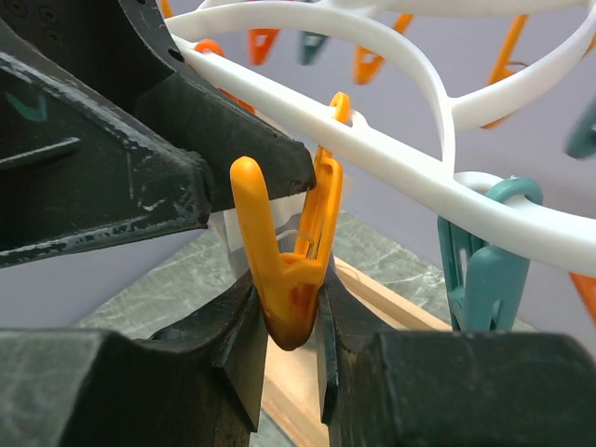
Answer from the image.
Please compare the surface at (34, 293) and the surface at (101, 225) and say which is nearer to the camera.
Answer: the surface at (101, 225)
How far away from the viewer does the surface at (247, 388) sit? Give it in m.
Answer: about 0.100 m
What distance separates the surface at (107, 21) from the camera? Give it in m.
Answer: about 0.132 m
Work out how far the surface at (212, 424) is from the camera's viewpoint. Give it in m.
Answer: about 0.071 m
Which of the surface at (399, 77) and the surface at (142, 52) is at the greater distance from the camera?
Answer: the surface at (399, 77)
